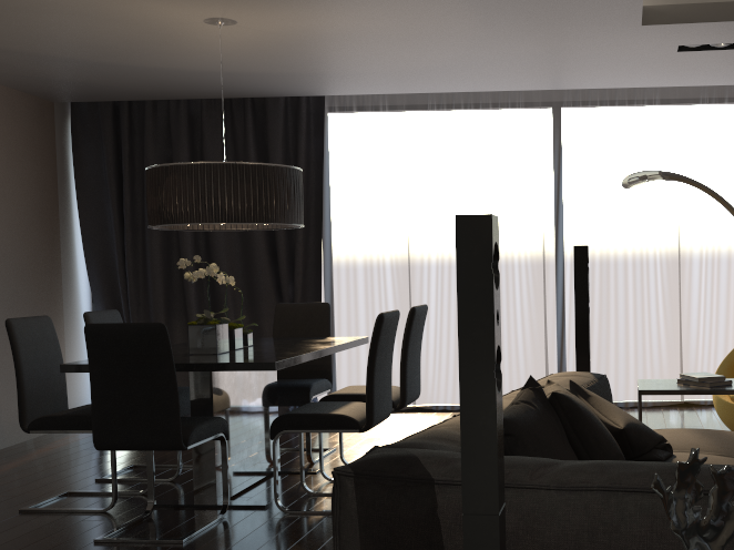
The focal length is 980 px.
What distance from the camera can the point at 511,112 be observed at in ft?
25.6

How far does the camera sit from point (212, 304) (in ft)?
26.6

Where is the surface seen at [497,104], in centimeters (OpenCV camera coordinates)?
(105, -138, 788)

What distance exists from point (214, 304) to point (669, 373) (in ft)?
12.1

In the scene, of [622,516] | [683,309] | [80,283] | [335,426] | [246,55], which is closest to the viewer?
[622,516]

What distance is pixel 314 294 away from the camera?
26.3 ft

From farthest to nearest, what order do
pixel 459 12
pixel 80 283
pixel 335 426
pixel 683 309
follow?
pixel 80 283 > pixel 683 309 > pixel 459 12 > pixel 335 426

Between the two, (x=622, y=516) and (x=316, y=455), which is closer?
(x=622, y=516)

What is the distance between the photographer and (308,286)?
8.01m

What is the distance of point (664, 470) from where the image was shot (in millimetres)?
2151

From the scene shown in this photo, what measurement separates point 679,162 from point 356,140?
2610 mm

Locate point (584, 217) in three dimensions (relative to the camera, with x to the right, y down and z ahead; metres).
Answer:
(1.76, -0.47, 7.78)

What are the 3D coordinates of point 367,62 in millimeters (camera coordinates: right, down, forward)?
(16, -1362, 6408)

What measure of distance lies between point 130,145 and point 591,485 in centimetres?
660

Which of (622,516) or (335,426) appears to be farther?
(335,426)

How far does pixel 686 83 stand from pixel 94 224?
4794 millimetres

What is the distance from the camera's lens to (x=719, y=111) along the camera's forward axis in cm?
758

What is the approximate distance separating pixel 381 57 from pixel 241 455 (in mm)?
2616

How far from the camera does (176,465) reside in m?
6.11

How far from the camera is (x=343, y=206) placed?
8.10 m

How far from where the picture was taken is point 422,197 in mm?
7993

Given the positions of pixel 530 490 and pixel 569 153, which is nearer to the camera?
pixel 530 490

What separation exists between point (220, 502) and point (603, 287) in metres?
3.91
